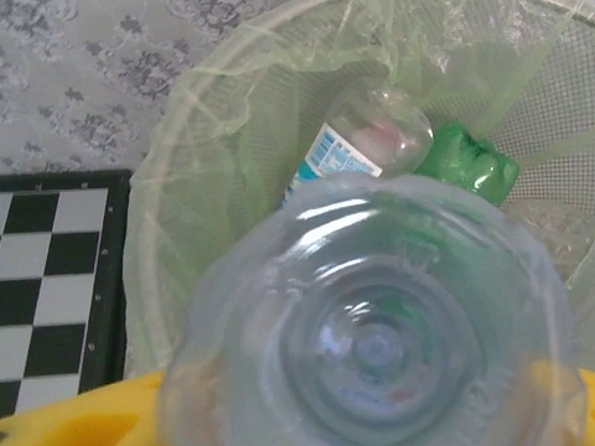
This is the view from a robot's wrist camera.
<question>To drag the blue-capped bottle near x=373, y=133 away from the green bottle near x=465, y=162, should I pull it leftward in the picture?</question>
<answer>Yes</answer>
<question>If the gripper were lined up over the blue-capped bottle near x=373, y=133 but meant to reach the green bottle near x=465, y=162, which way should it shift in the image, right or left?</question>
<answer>Right</answer>
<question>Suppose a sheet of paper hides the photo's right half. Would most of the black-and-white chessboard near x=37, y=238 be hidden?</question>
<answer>No</answer>
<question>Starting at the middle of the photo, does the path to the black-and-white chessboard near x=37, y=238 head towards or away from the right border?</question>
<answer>Away from</answer>
